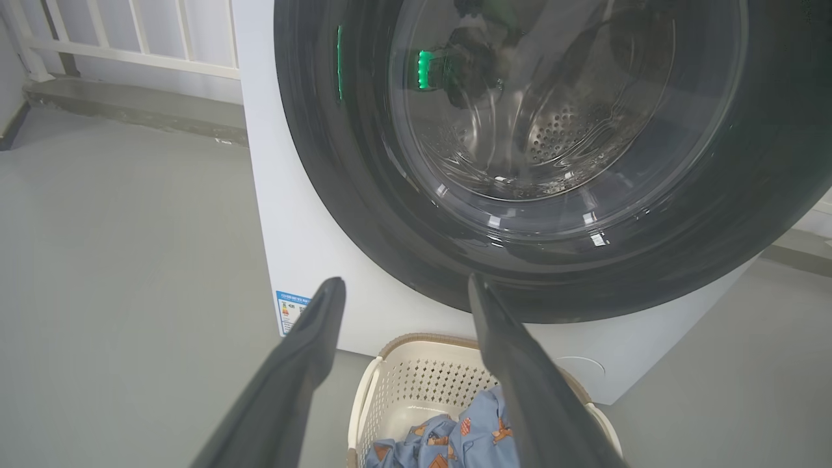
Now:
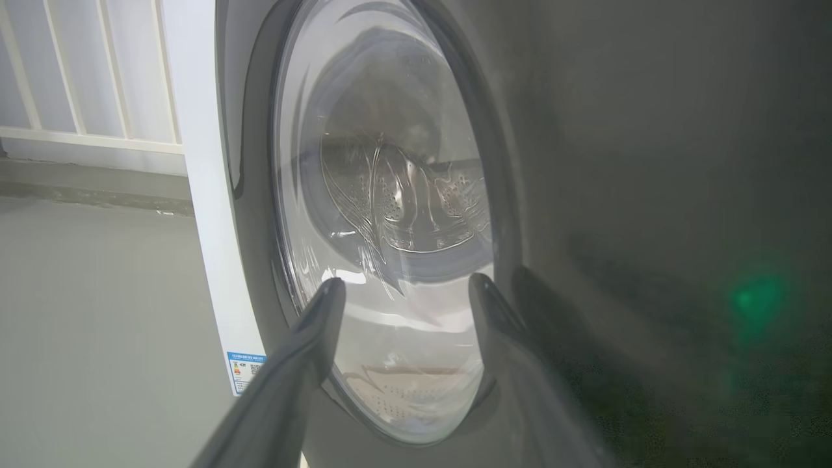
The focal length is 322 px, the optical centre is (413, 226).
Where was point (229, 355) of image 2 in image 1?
[278, 294]
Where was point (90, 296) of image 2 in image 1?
[149, 217]
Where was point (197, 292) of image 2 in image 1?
[250, 224]
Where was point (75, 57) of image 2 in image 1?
out of view
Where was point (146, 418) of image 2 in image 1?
[193, 345]
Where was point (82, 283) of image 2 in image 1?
[143, 203]
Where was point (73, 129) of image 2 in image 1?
[137, 47]
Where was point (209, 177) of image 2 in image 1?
[263, 83]
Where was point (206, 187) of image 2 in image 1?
[259, 97]
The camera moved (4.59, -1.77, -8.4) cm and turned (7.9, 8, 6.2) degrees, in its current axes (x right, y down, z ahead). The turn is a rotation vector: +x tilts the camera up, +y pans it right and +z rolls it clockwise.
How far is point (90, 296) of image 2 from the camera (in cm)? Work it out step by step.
Match in image 1: (149, 217)
Lens distortion: too large to triangulate
Estimated depth: about 74.3 cm
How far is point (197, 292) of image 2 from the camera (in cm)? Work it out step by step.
Match in image 1: (250, 224)
Lens distortion: small
Without the rotation = (250, 224) rotated by (-7.9, -8, -6.2) degrees = (189, 293)
Parallax in x = 189 - 197 = -8 px, too small to triangulate
Estimated depth: about 80.3 cm
